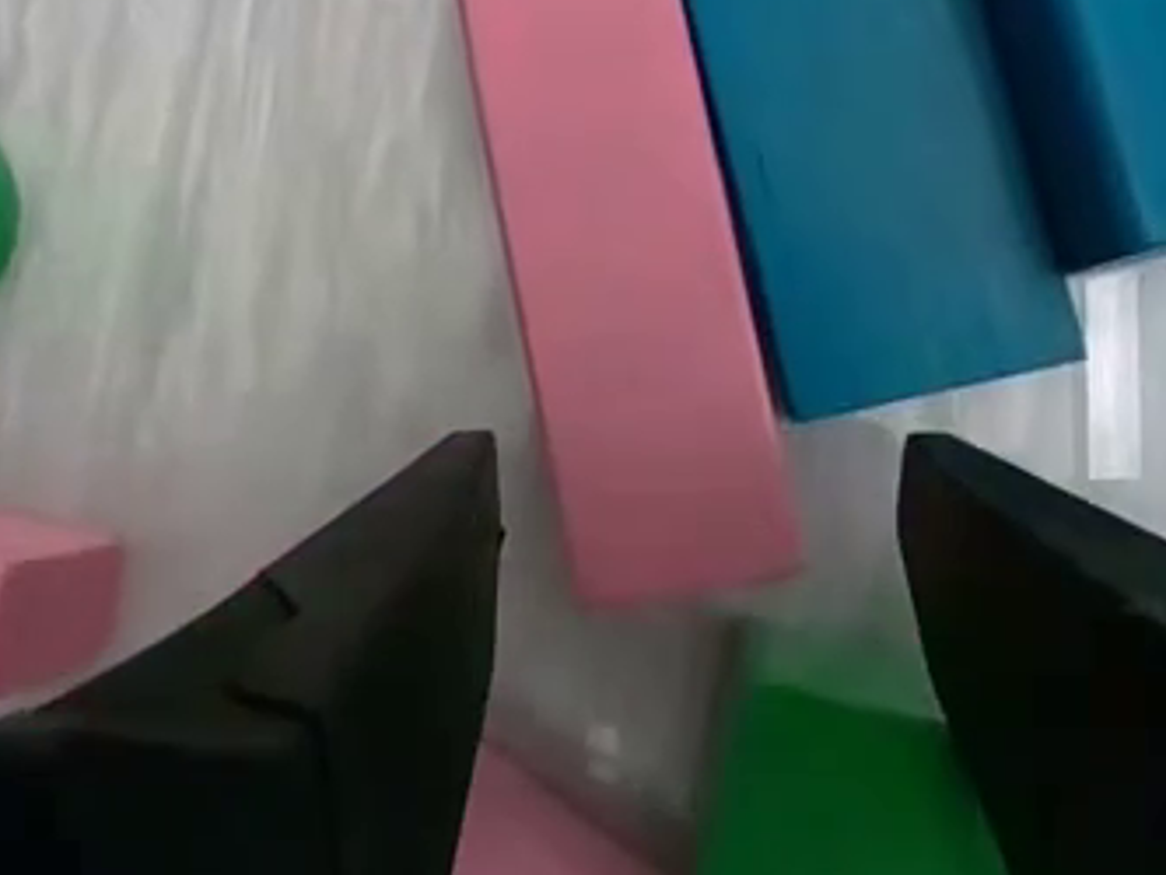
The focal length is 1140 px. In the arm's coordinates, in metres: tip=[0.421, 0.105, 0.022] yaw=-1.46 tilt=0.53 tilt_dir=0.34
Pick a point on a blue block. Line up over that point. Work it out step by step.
Blue block: pixel (866, 120)
Spot straight below the gripper: (695, 489)
Error right in the image ~ 0.018 m
Error up in the image ~ 0.037 m
Image right, in the arm's axes = (cos(yaw), sin(yaw)) = (cos(-1.46), sin(-1.46)) = (0.111, -0.994)
Image up, in the arm's axes = (-sin(yaw), cos(yaw)) = (0.994, 0.111)
Move = error right * image right + error up * image up = 0.018 * (0.111, -0.994) + 0.037 * (0.994, 0.111) = (0.039, -0.014) m
Goal = tip + move = (0.421, 0.105) + (0.039, -0.014) = (0.460, 0.091) m
Length of the move = sqrt(0.039**2 + (-0.014)**2) = 0.041 m
Lined up to begin with (within 0.02 m)? 0.041 >= 0.02, so no
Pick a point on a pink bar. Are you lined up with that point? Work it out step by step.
Pink bar: pixel (614, 239)
Spot straight below the gripper: (695, 489)
Error right in the image ~ -0.007 m
Error up in the image ~ 0.025 m
Image right, in the arm's axes = (cos(yaw), sin(yaw)) = (cos(-1.46), sin(-1.46)) = (0.111, -0.994)
Image up, in the arm's axes = (-sin(yaw), cos(yaw)) = (0.994, 0.111)
Move = error right * image right + error up * image up = -0.007 * (0.111, -0.994) + 0.025 * (0.994, 0.111) = (0.024, 0.010) m
Goal = tip + move = (0.421, 0.105) + (0.024, 0.010) = (0.445, 0.115) m
Length of the move = sqrt(0.024**2 + 0.010**2) = 0.026 m
Lined up (within 0.02 m)? 0.026 >= 0.02, so no
